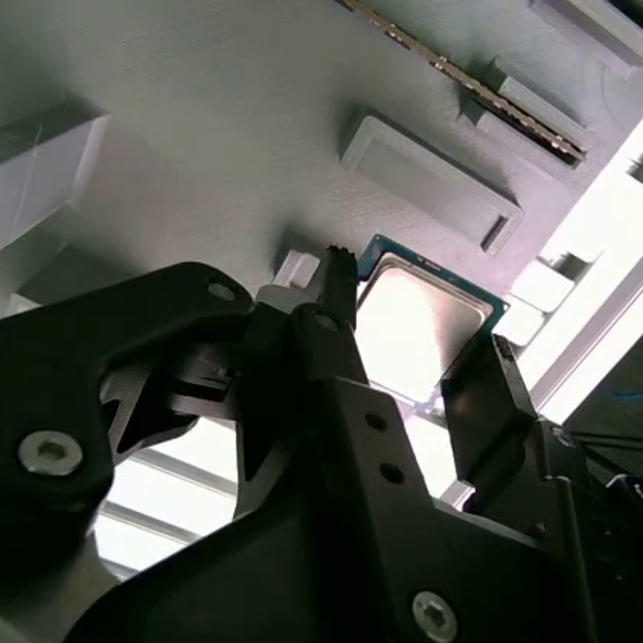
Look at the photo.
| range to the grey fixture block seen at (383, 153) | 18 centimeters |
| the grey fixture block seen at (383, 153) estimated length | 6 centimeters |
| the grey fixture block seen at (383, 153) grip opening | 2 centimeters |
